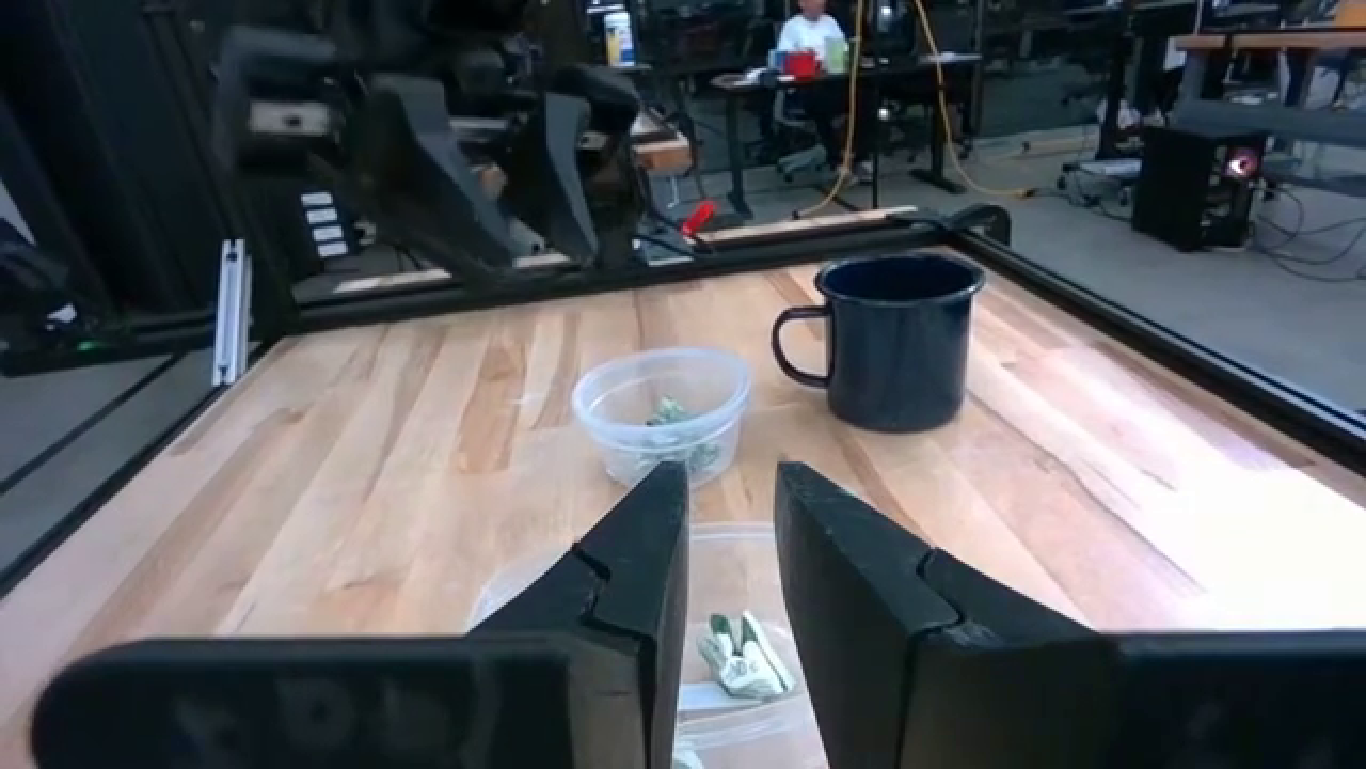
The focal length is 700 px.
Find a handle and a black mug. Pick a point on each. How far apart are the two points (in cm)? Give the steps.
Handle: pixel (799, 312), depth ≈ 45.6 cm
Black mug: pixel (888, 310), depth ≈ 39.8 cm
Difference in the image plane ≈ 4.2 cm
Depth difference = 45.6 - 39.8 = 5.8 cm
Straight-line distance = √(difference in the image plane² + depth difference²) = √(4.2² + 5.8²) = 7.2 cm
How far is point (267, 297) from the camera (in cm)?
71.8
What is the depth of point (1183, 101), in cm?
312.3
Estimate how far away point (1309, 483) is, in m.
0.35
